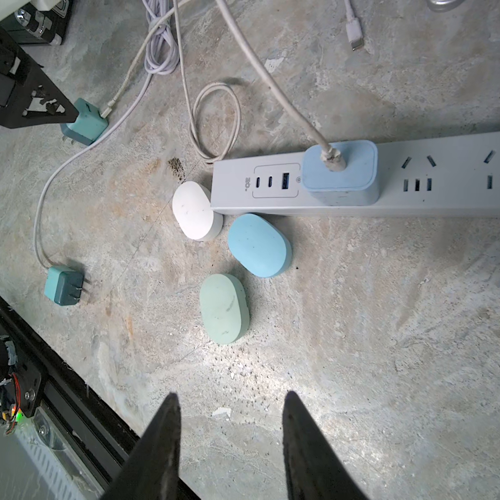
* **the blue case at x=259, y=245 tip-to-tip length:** 2.4 in
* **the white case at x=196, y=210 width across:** 1.5 in
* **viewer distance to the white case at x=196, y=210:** 10.6 in
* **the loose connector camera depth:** 9.3 in
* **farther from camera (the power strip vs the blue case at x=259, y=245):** The blue case
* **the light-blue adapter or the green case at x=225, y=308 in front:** The light-blue adapter
